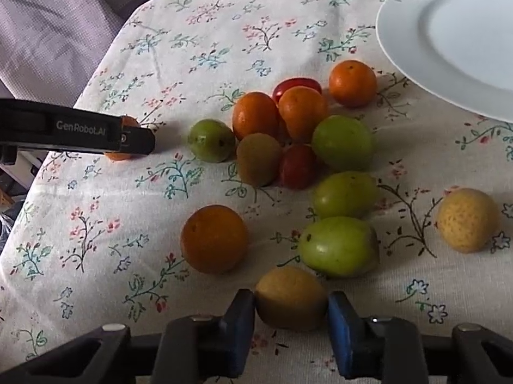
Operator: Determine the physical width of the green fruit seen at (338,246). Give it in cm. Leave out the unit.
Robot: 3.6
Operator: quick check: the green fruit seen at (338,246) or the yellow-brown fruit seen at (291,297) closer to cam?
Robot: yellow-brown fruit
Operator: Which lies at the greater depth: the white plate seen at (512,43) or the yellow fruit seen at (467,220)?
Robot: white plate
